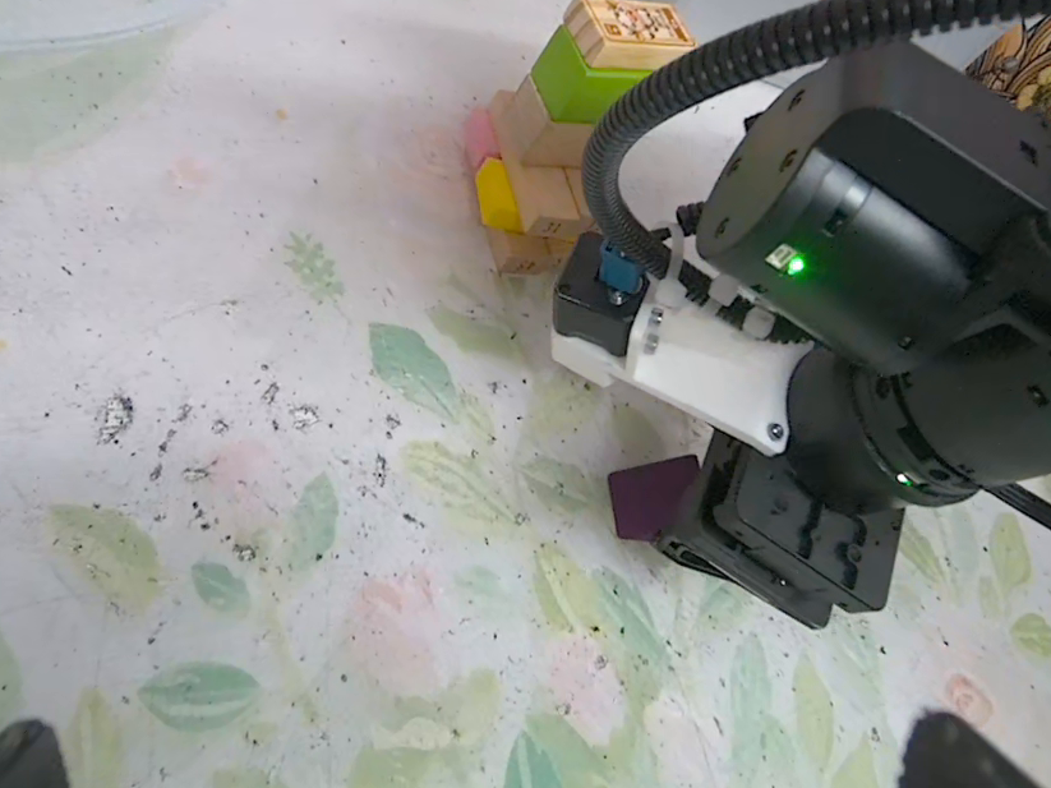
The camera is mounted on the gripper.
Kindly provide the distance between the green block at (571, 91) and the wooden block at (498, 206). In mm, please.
66 millimetres
